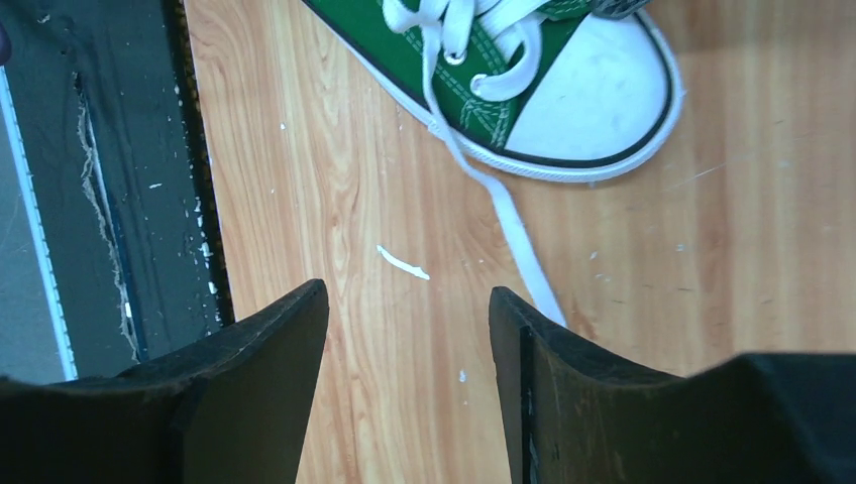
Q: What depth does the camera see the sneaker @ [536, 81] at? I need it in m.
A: About 0.193 m
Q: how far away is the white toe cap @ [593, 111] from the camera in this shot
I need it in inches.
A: About 7.7 in
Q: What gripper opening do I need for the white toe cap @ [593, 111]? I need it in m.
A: About 0.054 m
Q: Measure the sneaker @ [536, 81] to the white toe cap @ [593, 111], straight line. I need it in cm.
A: About 3.0 cm
